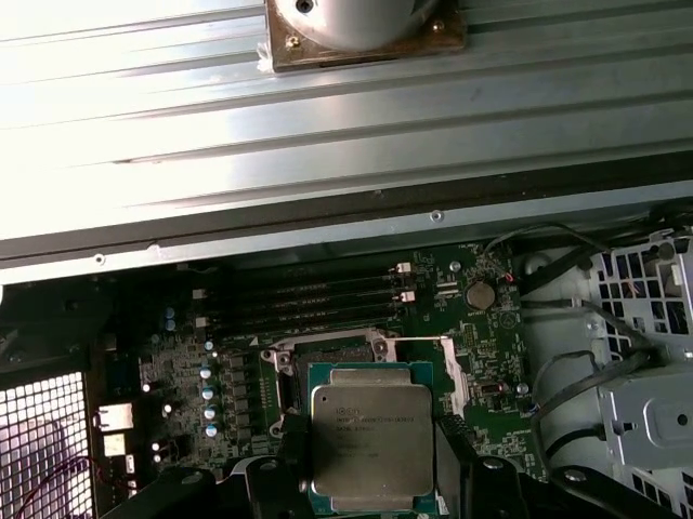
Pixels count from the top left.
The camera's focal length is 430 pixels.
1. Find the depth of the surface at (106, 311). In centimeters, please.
27.2 cm
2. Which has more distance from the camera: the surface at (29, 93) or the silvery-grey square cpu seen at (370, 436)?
the surface at (29, 93)
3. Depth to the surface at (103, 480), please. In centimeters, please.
28.5 cm
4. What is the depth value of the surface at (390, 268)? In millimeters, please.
318 mm
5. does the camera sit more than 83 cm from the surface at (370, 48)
no
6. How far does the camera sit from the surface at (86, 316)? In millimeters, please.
253 mm
